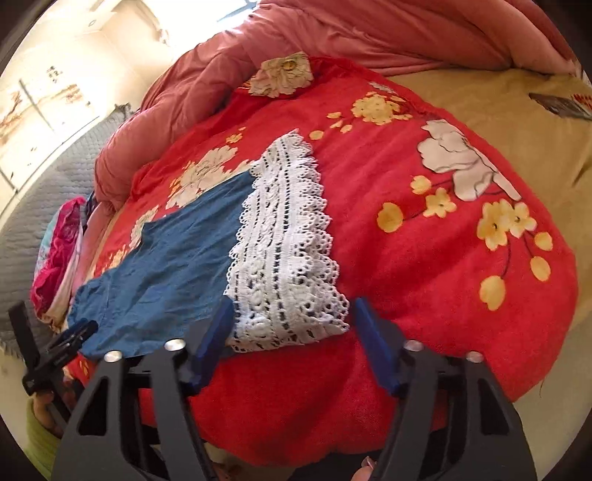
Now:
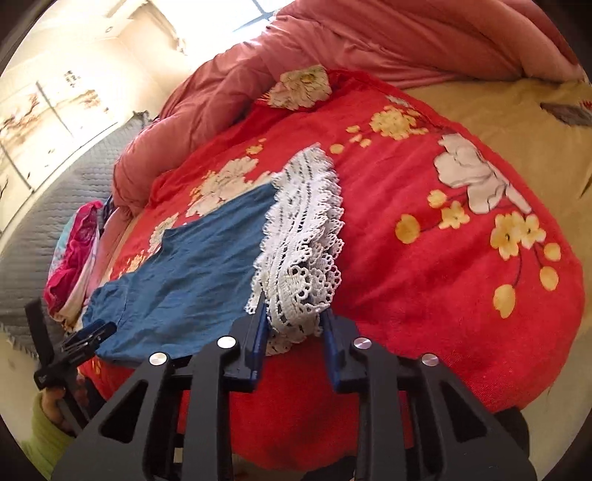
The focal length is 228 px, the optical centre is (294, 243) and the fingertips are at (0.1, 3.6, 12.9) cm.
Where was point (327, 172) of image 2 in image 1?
[305, 158]
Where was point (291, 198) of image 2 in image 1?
[269, 186]
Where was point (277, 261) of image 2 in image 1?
[253, 251]
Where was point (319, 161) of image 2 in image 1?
[297, 147]
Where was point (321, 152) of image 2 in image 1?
[299, 138]
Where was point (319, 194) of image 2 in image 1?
[298, 182]
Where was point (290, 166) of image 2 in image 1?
[267, 153]
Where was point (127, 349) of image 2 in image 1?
[110, 346]
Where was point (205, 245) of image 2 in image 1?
[184, 236]
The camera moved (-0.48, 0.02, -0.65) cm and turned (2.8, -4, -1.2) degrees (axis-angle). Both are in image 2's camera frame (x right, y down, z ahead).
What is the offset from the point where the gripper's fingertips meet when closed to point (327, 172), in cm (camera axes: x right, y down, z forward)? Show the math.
Match in image 1: (305, 158)
Lens distortion: small
Corrected for the turn = (305, 158) rotated by (-2.8, 4, 1.2) degrees = (322, 170)
Disparity in x = 322 - 327 = -5 px, too small to triangulate
Depth by eye: about 19.4 cm
Right of the camera: about 3.0 cm
Down from the camera: about -6.3 cm
Offset = (right, down, depth) - fingertips = (3.0, -6.3, 19.4) - (0.1, 3.6, 12.9) = (2.9, -9.9, 6.5) cm
If I closed now, would that point be between the fingertips? no
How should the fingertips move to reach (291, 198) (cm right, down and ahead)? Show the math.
Match in image 1: (269, 186)
Lens distortion: small
Corrected for the turn = (269, 186) rotated by (-2.8, 4, 1.2) degrees = (286, 198)
Disparity in x = 286 - 291 = -5 px, too small to triangulate
Depth by eye: about 19.9 cm
Right of the camera = (x - centre x) * depth / focal length = (291 - 294) * 19.9 / 228 = -0.3 cm
Down from the camera = (y - centre y) * depth / focal length = (198 - 243) * 19.9 / 228 = -3.9 cm
Offset = (right, down, depth) - fingertips = (-0.3, -3.9, 19.9) - (0.1, 3.6, 12.9) = (-0.4, -7.5, 7.0) cm
If I closed now, would that point be between the fingertips? no
